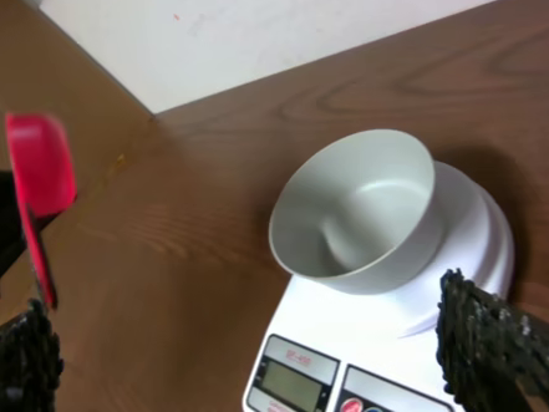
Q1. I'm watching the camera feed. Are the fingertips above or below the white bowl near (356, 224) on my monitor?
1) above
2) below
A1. 2

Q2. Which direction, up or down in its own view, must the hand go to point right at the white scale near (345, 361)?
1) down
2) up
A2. 1

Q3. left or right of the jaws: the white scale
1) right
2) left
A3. 1

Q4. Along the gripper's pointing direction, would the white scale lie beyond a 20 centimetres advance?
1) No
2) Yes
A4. 1

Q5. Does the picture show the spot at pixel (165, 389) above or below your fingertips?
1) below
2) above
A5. 1

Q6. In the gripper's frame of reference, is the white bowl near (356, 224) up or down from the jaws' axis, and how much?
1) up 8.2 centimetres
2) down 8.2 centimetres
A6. 2

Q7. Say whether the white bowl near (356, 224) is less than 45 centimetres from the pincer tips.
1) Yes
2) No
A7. 1

